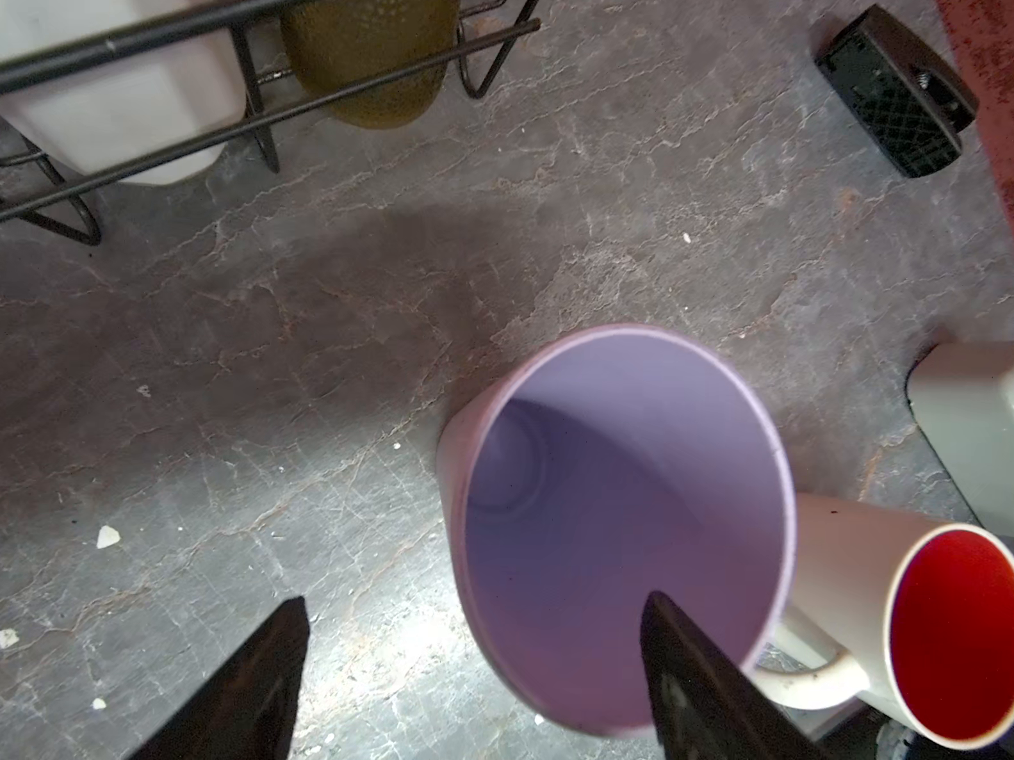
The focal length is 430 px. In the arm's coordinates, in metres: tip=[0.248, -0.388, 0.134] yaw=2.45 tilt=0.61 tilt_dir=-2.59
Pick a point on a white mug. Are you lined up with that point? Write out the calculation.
White mug: at (950, 609)
Where the gripper would land if it went straight down: (470, 623)
Error right in the image ≈ 0.237 m
Error up in the image ≈ -0.040 m (as if seen from straight overhead; perspective puts the point's pixel above the landing spot)
Image right, in the arm's axes = (cos(yaw), sin(yaw)) = (cos(2.45), sin(2.45)) = (-0.770, 0.638)
Image up, in the arm's axes = (-sin(yaw), cos(yaw)) = (-0.638, -0.770)
Move = error right · image right + error up · image up = 0.237 · (-0.770, 0.638) + (-0.040) · (-0.638, -0.770) = (-0.157, 0.182) m
New position = tip + move = (0.248, -0.388) + (-0.157, 0.182) = (0.091, -0.206) m
Distance to move = √((-0.157)² + 0.182²) = 0.240 m
Lined up (within 0.02 m)? 0.240 ≥ 0.02, so no
